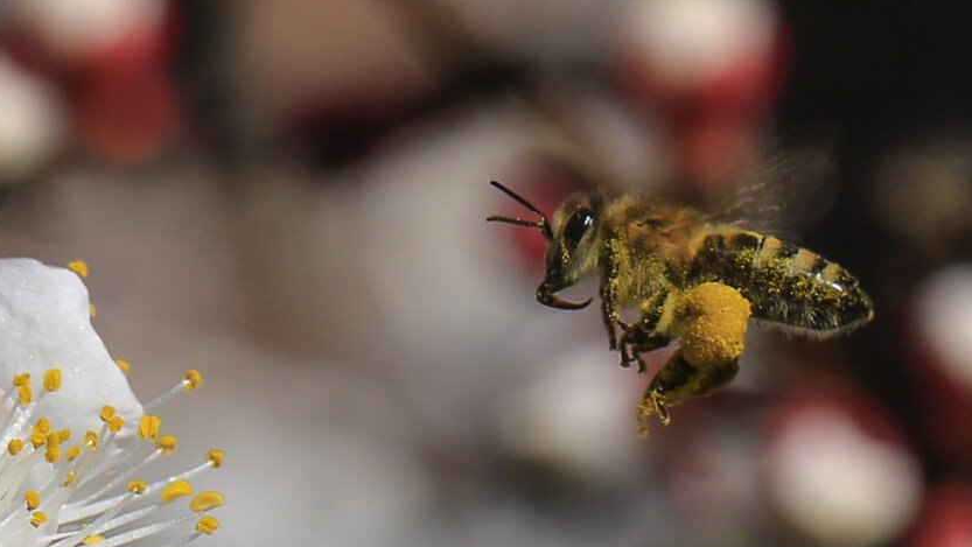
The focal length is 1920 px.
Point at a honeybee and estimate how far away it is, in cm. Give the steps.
Position in the image: (684, 287)
Endpoints: (488, 219), (864, 323)
Span in pixels = sqrt((864 - 488)^2 + (323 - 219)^2) = 390 px
Actual span ≈ 1.6 cm
Depth = focal length * actual span / span in pixels = 1920 * 1.6 / 390 = 7.9 cm
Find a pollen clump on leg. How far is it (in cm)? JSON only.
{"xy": [714, 325], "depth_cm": 7.6}
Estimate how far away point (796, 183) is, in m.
0.08
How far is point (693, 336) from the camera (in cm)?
7.6
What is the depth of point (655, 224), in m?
0.08
